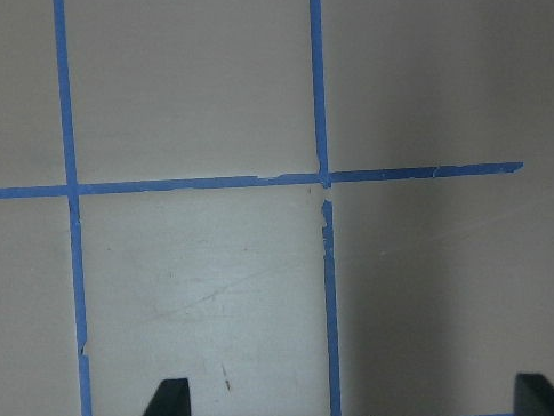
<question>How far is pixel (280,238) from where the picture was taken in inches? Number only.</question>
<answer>19.8</answer>
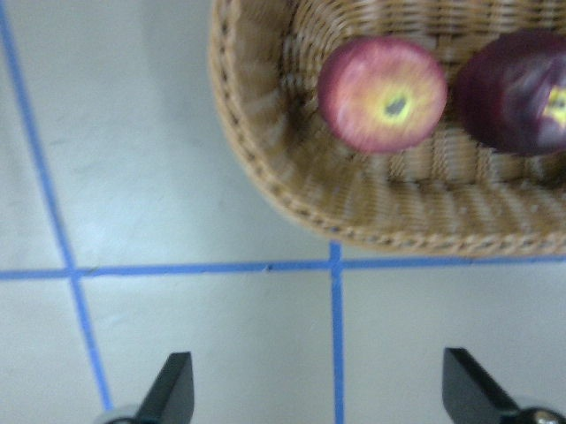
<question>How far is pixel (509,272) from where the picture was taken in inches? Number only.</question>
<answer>14.0</answer>
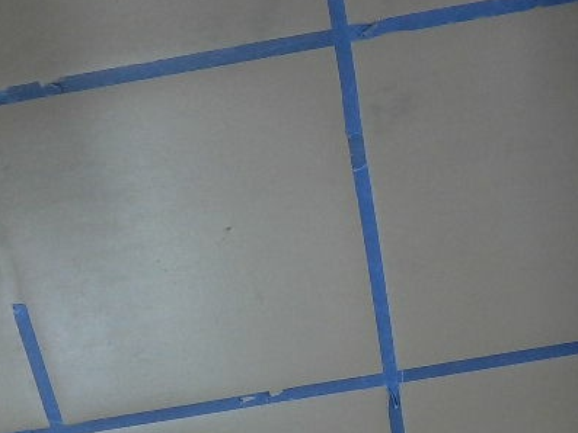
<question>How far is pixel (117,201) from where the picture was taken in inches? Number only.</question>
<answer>17.7</answer>
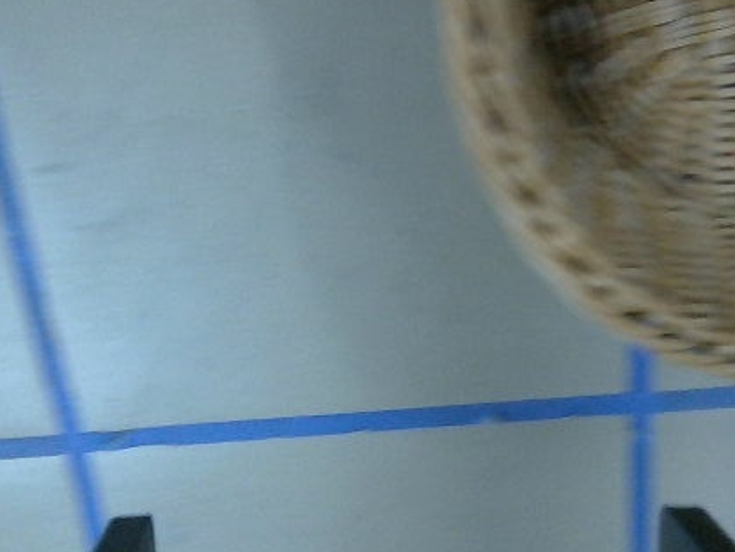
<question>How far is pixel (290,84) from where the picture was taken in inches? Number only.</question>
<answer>11.7</answer>
